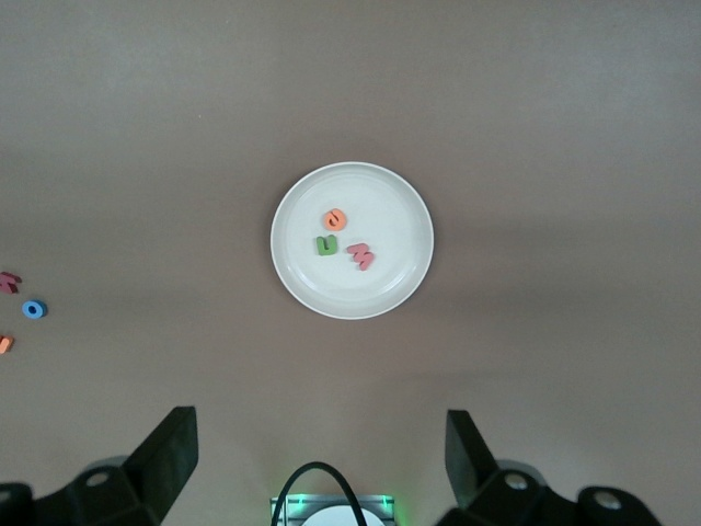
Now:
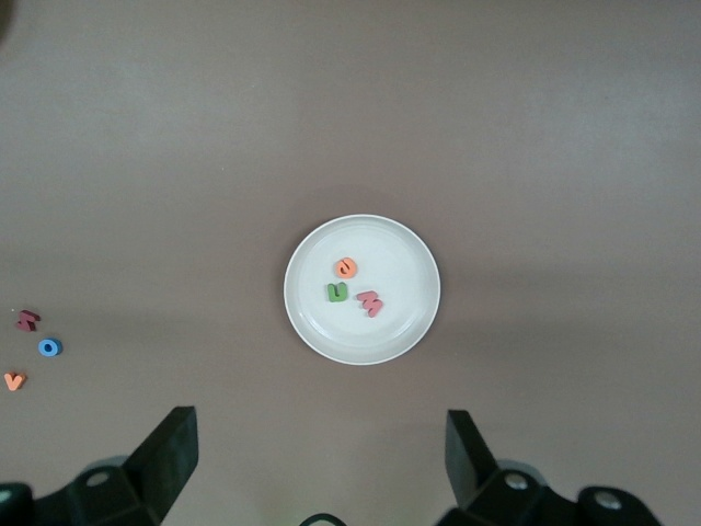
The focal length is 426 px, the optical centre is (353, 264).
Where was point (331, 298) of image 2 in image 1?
[320, 252]
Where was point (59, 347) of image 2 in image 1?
[44, 310]
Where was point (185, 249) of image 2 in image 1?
[166, 204]
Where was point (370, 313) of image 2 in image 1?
[362, 267]
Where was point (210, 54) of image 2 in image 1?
out of view
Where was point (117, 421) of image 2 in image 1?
[110, 380]
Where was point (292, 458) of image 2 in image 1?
[288, 412]
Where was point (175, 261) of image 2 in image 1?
[156, 217]
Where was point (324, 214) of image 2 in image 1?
[310, 162]
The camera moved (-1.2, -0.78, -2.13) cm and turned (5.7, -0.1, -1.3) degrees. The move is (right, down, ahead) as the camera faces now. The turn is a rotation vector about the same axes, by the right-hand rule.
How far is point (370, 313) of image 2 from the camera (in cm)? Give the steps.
Same point in image 1: (362, 267)
Lens distortion: small
Without the rotation = (362, 267) rotated by (-5.7, 0.1, 1.3) degrees = (362, 310)
Parallax in x = 362 - 370 = -8 px, too small to triangulate
Depth by eye ≈ 56.4 cm
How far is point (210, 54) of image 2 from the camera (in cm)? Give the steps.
Same point in image 1: out of view, so can't triangulate
Depth by eye ≈ 50.0 cm
